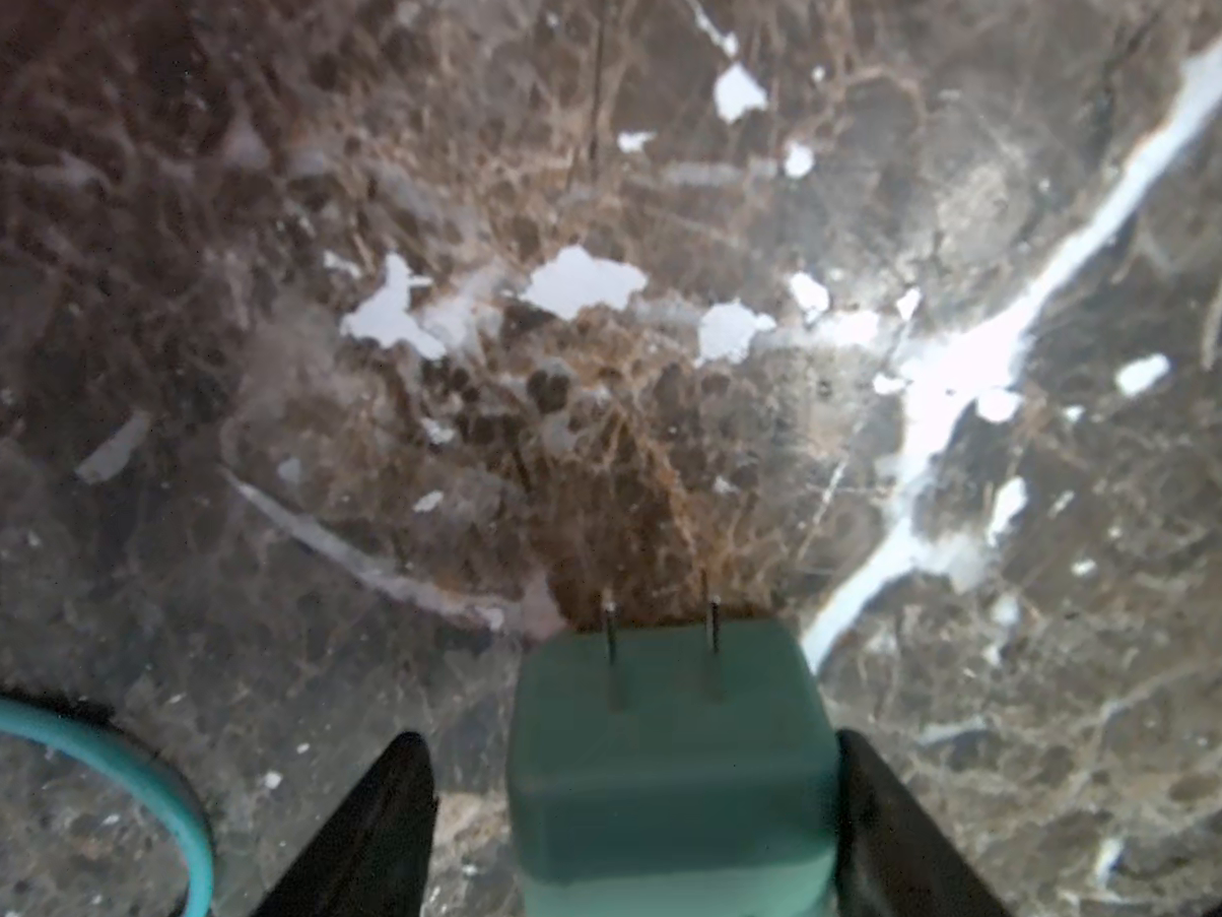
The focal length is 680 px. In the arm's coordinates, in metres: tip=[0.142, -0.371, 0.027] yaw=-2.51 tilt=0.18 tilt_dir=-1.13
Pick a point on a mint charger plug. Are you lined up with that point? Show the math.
Mint charger plug: at (668, 821)
Going straight down, the gripper lands at: (622, 766)
Offset right in the image ≈ 0.006 m
Offset up in the image ≈ 0.004 m
Image right, in the arm's axes = (cos(yaw), sin(yaw)) = (cos(-2.51), sin(-2.51)) = (-0.807, -0.590)
Image up, in the arm's axes = (-sin(yaw), cos(yaw)) = (0.590, -0.807)
Move = offset right * image right + offset up * image up = 0.006 * (-0.807, -0.590) + 0.004 * (0.590, -0.807) = (-0.002, -0.007) m
Goal = tip + move = (0.142, -0.371) + (-0.002, -0.007) = (0.140, -0.378) m
Length of the move = sqrt((-0.002)^2 + (-0.007)^2) = 0.007 m
Lined up (within 0.02 m)? 0.007 < 0.02, so yes
